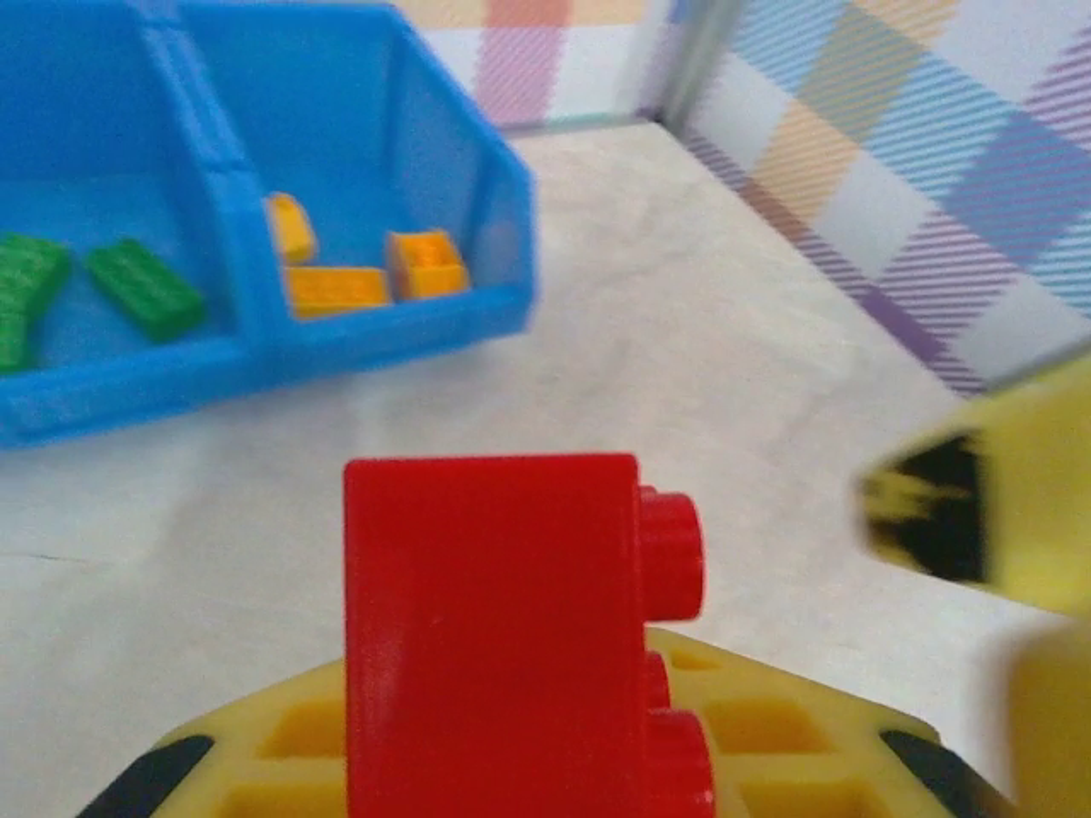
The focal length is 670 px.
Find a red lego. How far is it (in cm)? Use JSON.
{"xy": [505, 578], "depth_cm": 5.3}
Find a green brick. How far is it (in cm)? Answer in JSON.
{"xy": [161, 302], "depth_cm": 36.4}
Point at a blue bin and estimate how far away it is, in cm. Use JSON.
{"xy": [285, 111], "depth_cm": 46.3}
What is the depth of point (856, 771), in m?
0.057
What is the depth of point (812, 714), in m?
0.066
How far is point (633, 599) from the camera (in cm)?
5.3
